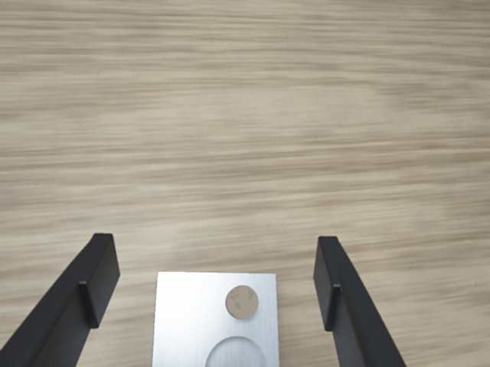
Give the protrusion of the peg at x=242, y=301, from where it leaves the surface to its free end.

6 mm.

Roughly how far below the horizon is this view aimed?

67°.

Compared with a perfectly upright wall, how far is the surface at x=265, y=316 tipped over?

90°.

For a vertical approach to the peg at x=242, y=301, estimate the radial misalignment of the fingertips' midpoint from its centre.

25 mm.

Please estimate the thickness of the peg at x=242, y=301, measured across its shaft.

18 mm.

